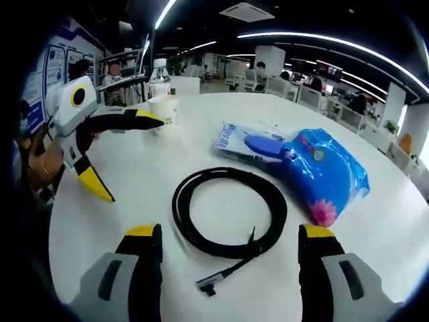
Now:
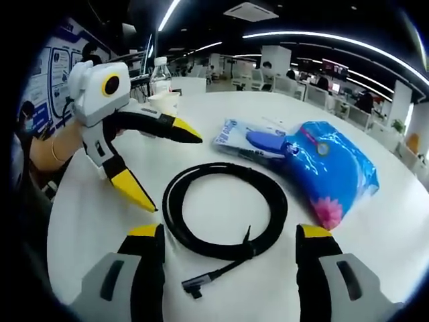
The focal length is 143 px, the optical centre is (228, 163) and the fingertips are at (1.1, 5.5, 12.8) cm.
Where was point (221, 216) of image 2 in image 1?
[226, 219]
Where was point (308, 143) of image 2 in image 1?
[305, 150]
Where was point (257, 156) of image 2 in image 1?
[257, 161]
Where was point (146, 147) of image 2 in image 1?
[146, 151]
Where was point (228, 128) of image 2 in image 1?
[227, 132]
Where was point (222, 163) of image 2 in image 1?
[223, 168]
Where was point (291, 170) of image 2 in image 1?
[289, 175]
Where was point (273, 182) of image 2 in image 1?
[273, 186]
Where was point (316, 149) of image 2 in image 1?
[313, 155]
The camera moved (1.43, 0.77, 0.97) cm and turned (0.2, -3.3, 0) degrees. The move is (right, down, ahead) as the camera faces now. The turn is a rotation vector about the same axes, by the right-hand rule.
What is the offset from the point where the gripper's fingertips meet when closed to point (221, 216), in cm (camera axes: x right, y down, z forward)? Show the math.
In image 1: (226, 219)
Lens distortion: small
With the camera's turn undone = (226, 219) rotated by (-0.2, 3.3, 0) degrees = (234, 220)
Disparity in x = 234 - 221 = 13 px
Pixels from centre = 234 - 228 = 6 px
Depth = (focal length · move right - pixels from centre · move ahead) / disparity = (143 · 1.43 - 6 · 0.97) / 13 = (204.49 - 5.82) / 13 = 198.67 / 13 = 15.3 cm
Right of the camera ≈ -0.8 cm
Down from the camera ≈ 6.0 cm
Offset = (right, down, depth) - fingertips = (-0.8, 6.0, 15.3) - (1.1, 5.5, 12.8) = (-1.9, 0.5, 2.5) cm
Would the fingertips close on that exact spot? no
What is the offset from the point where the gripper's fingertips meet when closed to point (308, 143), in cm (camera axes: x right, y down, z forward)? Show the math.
In image 1: (305, 150)
Lens distortion: too large to triangulate
Estimated depth ≈ 16.8 cm
Right of the camera ≈ 10.6 cm
Down from the camera ≈ -2.6 cm
Offset = (right, down, depth) - fingertips = (10.6, -2.6, 16.8) - (1.1, 5.5, 12.8) = (9.5, -8.1, 4.0) cm
Would the fingertips close on that exact spot? no
